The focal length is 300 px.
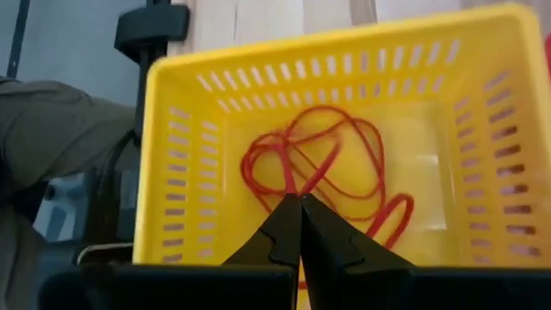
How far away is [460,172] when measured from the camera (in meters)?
0.143

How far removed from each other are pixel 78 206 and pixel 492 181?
19.7 centimetres

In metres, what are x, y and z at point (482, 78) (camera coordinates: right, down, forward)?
(0.085, -0.031, 0.122)

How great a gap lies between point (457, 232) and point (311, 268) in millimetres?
97

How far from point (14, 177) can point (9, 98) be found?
0.480ft

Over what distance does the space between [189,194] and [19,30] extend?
197.4cm

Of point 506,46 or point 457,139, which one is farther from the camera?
point 457,139

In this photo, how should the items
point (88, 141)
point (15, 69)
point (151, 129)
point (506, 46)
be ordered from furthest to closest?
point (15, 69) → point (88, 141) → point (151, 129) → point (506, 46)

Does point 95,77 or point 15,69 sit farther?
point 15,69

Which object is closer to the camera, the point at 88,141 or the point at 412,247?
the point at 412,247

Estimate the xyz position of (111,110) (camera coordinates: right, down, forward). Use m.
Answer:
(-0.319, -0.086, 0.567)

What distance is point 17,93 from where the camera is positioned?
541 mm

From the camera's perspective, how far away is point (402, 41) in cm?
11.7

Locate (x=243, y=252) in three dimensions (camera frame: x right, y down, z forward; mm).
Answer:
(-7, 21, 63)

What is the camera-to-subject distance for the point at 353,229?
2.96 inches

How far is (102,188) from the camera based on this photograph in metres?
0.162

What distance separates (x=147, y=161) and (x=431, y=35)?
12.7 centimetres

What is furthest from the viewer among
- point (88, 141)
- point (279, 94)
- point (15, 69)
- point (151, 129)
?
point (15, 69)

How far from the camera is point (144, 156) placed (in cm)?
12.8

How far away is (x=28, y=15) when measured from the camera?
1.500 m

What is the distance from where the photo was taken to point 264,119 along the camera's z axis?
17.5 cm

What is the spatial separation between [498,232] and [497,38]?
74 millimetres

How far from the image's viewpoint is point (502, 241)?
0.379ft
